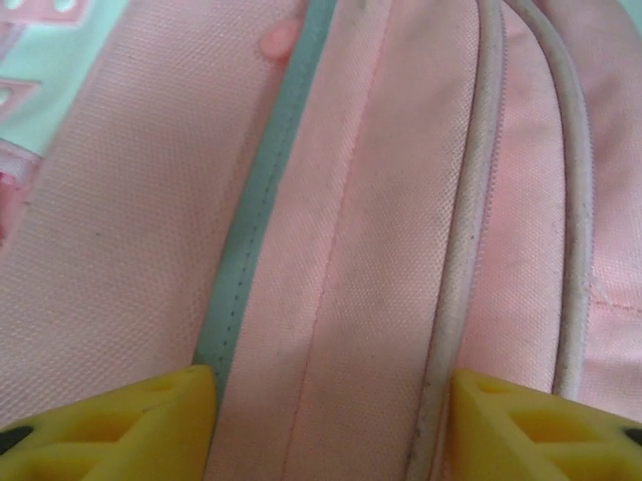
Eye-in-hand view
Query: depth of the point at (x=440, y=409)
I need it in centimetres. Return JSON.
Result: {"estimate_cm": 8.6}
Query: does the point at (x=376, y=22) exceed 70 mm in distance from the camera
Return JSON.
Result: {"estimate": true}
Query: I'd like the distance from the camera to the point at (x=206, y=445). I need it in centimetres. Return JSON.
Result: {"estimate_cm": 9.0}
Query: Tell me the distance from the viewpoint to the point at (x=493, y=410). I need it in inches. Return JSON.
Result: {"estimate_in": 2.8}
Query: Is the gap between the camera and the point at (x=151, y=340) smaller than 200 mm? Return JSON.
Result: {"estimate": true}
